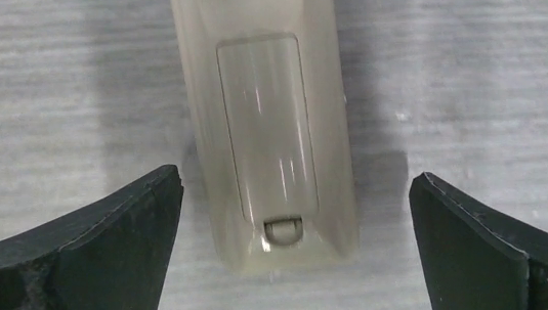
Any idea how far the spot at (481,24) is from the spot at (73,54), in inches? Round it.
~6 inches
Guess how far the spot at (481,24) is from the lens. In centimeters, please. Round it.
~15 centimeters
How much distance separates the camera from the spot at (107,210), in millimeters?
~108 millimeters
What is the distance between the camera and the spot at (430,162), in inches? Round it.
~6 inches
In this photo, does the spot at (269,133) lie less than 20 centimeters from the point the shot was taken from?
Yes
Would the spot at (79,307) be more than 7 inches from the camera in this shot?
No
